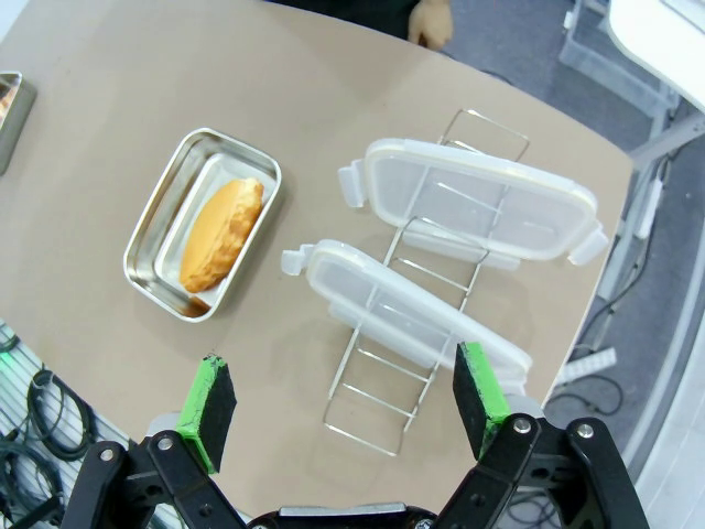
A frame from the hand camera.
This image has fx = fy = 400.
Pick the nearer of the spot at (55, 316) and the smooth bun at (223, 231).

The smooth bun at (223, 231)

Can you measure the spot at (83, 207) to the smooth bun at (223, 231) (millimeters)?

290 mm

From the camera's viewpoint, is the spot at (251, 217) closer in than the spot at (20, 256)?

Yep

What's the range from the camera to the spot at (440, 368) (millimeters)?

401 mm

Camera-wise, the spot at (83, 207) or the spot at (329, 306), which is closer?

The spot at (329, 306)

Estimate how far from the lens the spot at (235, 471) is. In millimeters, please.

406 mm

